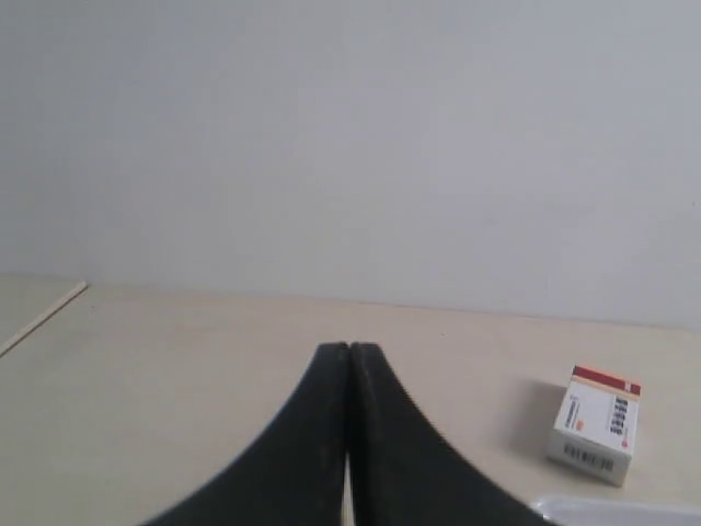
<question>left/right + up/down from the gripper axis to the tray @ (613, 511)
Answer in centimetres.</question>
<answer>right 19.1 / down 25.3</answer>
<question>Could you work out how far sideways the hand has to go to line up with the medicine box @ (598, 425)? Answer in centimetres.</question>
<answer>right 20.6</answer>
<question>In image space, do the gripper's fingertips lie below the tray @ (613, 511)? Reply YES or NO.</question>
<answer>NO.</answer>
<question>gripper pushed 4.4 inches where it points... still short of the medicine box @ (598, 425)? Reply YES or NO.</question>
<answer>YES.</answer>
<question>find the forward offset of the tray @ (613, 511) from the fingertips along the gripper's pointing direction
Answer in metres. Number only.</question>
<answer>0.201</answer>
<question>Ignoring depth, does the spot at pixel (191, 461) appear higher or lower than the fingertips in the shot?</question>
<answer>Lower.</answer>
